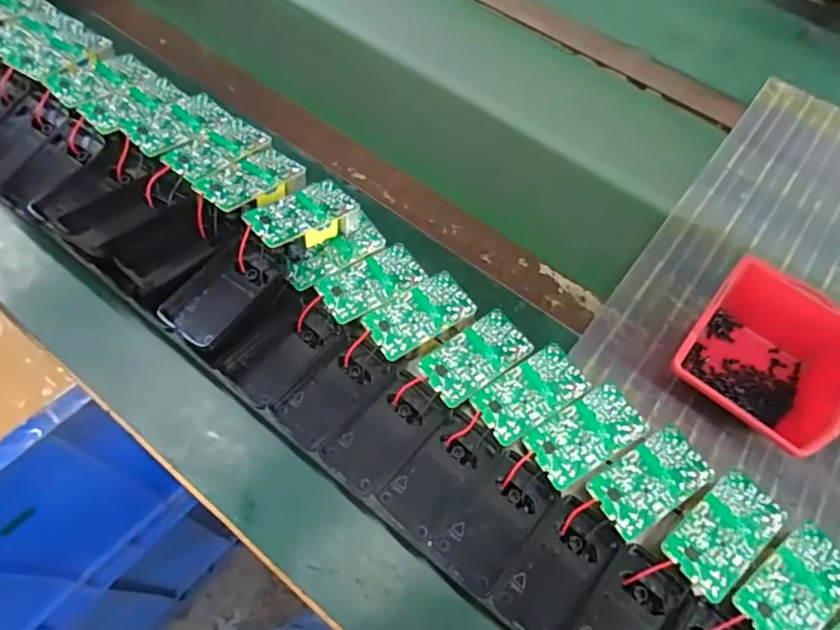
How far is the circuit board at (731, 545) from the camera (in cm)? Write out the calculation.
Edges: (772, 498), (692, 587)
True size ≈ 7.2 cm
Size in pixels = sqrt((772 - 692)^2 + (587 - 498)^2) = 120 px
Focal length ≈ 530 px
Depth = focal length * true size / size in pixels = 530 * 7.2 / 120 = 31.8 cm
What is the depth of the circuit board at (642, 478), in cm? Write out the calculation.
Edges: (606, 516), (693, 447)
True size ≈ 7.0 cm
Size in pixels = sqrt((693 - 606)^2 + (516 - 447)^2) = 111 px
Depth = focal length * true size / size in pixels = 530 * 7.0 / 111 = 33.4 cm
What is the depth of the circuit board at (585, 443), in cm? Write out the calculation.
Edges: (538, 466), (630, 404)
True size ≈ 7.2 cm
Size in pixels = sqrt((630 - 538)^2 + (466 - 404)^2) = 111 px
Depth = focal length * true size / size in pixels = 530 * 7.2 / 111 = 34.4 cm
